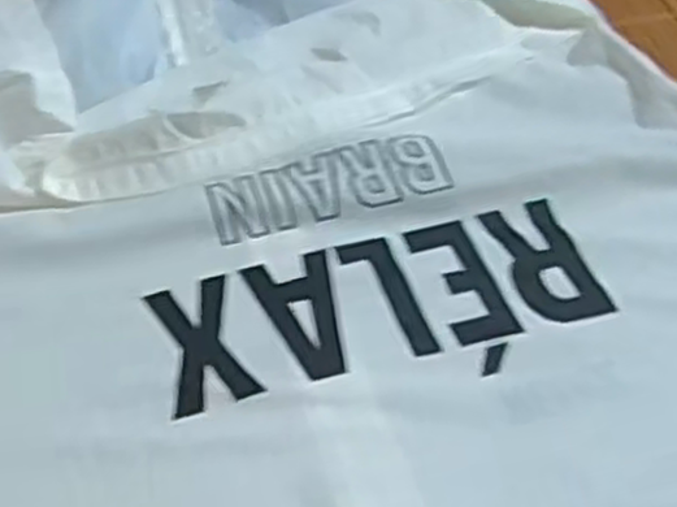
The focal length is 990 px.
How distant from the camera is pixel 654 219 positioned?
60.9 cm

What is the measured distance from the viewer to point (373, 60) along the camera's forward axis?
26.17 inches

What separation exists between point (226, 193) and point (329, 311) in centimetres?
9.9

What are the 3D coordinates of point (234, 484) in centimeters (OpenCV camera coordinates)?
(-5.0, 10.9, 47.9)

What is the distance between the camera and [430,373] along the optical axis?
52.8cm

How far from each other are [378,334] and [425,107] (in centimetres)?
18.3

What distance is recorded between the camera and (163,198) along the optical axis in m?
0.593

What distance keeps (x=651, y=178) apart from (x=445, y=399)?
209 mm

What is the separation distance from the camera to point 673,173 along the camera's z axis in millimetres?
625

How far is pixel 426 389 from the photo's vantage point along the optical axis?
1.710 ft

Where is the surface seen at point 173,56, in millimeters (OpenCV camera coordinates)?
(-116, -139, 687)

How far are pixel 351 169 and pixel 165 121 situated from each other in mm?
116

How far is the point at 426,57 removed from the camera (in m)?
0.681

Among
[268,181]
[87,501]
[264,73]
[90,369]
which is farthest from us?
[264,73]

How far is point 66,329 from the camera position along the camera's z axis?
54.1 cm

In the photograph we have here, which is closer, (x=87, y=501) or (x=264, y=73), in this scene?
(x=87, y=501)

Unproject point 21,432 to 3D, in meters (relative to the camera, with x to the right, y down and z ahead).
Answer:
(-0.160, 0.090, 0.495)

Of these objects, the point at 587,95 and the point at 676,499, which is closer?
the point at 676,499

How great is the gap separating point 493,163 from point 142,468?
28.1 centimetres

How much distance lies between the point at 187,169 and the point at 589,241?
23.8 cm

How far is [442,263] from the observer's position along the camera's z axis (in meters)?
0.577

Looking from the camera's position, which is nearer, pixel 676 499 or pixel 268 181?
pixel 676 499

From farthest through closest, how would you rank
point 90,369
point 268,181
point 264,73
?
point 264,73 > point 268,181 > point 90,369
